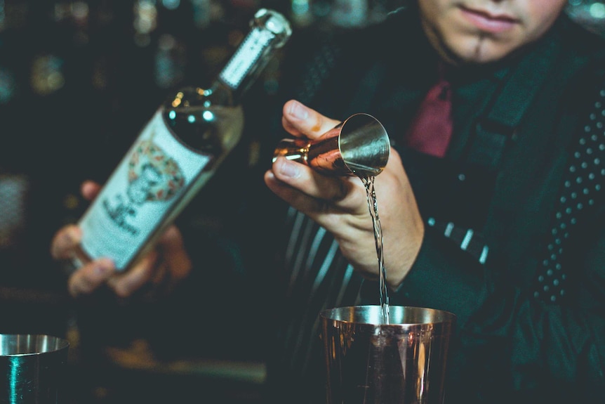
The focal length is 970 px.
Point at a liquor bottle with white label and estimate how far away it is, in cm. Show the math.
Pixel: (177, 154)
Endpoints: (78, 263), (282, 17)
Apparent span = √((282 - 78)² + (263 - 17)²) = 320 px
True span ≈ 29.0 cm
Depth = focal length × true span / apparent span = 970 × 29.0 / 320 = 87.9 cm
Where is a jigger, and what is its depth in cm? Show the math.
Pixel: (343, 147)
Endpoints: (273, 154), (389, 143)
Apparent span = √((389 - 273)² + (154 - 143)²) = 117 px
True span ≈ 7.6 cm
Depth = focal length × true span / apparent span = 970 × 7.6 / 117 = 63.0 cm
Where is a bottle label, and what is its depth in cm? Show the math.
Pixel: (140, 193)
Endpoints: (94, 258), (177, 140)
Apparent span = √((177 - 94)² + (258 - 140)²) = 144 px
True span ≈ 12.9 cm
Depth = focal length × true span / apparent span = 970 × 12.9 / 144 = 86.9 cm
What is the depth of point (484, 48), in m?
0.888
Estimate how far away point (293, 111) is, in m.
0.679
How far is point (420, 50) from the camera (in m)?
1.016
